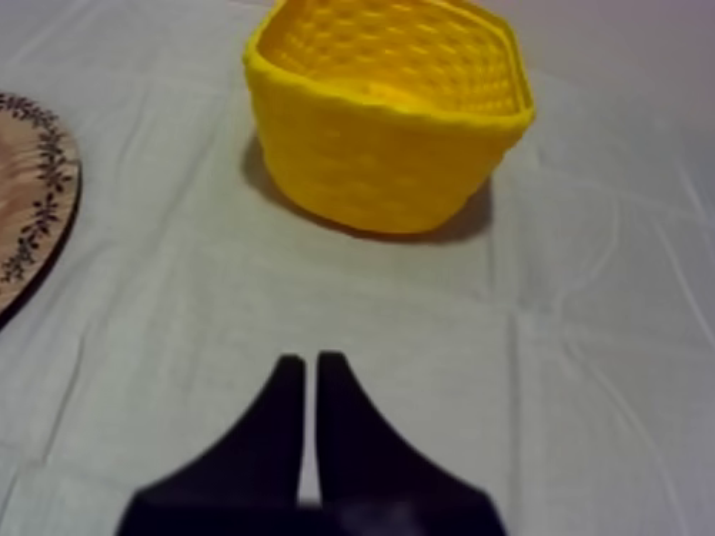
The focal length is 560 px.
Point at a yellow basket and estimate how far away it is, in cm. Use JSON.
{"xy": [388, 84], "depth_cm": 48.8}
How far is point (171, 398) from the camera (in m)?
0.27
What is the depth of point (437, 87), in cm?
47.4
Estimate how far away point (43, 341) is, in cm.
27.8
